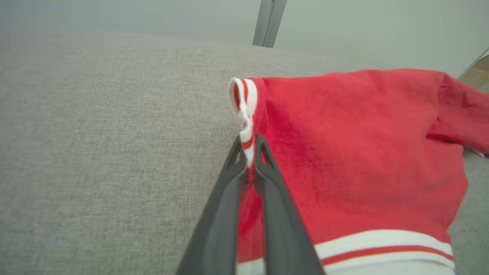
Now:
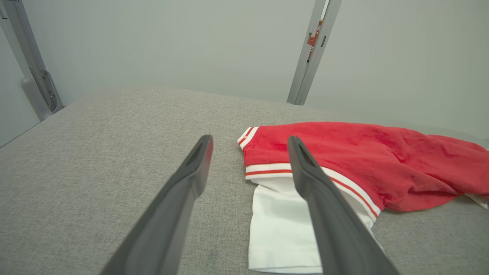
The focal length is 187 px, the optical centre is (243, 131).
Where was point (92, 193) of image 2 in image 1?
out of view
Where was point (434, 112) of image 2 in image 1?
[409, 53]
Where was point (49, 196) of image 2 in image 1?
out of view
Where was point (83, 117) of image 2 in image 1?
out of view
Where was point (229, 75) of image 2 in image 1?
[176, 12]
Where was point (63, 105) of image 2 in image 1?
out of view
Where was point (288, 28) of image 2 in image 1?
out of view
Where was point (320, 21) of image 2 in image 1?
out of view
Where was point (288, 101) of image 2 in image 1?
[254, 44]
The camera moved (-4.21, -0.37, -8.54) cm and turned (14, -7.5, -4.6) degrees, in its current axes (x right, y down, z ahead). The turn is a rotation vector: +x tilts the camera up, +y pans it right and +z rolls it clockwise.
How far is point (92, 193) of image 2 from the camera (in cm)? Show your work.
In image 1: out of view, so can't triangulate
Depth ≈ 18.5 cm
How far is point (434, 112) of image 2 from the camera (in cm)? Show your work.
In image 1: (409, 53)
Lens distortion: too large to triangulate
Depth ≈ 75.2 cm
